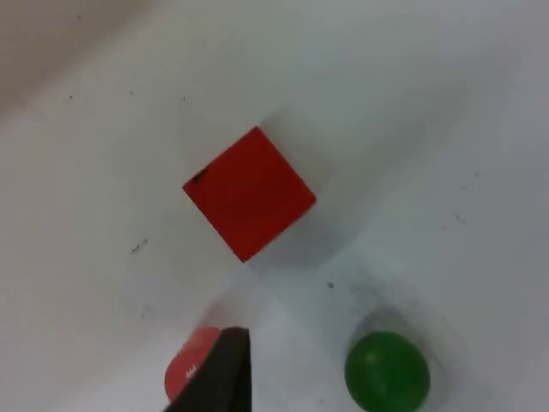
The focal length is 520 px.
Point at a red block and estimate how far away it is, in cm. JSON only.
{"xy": [249, 192], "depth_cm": 25.4}
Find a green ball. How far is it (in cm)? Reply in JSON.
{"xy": [388, 378], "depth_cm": 26.1}
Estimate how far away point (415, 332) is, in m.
0.302
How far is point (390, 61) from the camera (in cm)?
31.3
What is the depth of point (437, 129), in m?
0.311
